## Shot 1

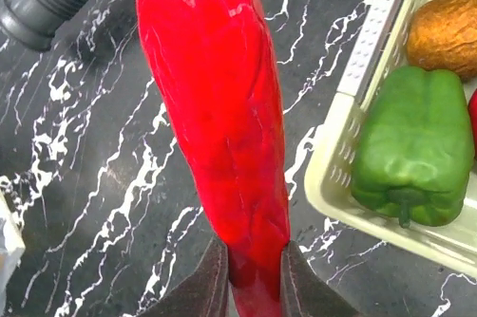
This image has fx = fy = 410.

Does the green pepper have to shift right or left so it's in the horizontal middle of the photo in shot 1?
Left
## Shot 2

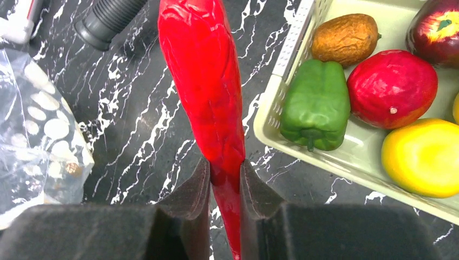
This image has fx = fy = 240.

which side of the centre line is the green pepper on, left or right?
Right
